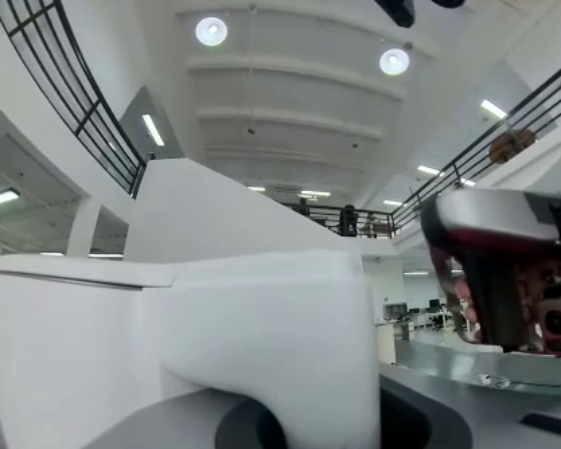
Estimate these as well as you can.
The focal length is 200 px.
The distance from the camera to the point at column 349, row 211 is 5.21 metres.
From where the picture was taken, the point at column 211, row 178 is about 3.55 metres away.
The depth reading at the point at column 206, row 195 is 3.40 metres.
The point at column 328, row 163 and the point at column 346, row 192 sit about 1.46 metres from each other.
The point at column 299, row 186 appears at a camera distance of 7.08 metres.
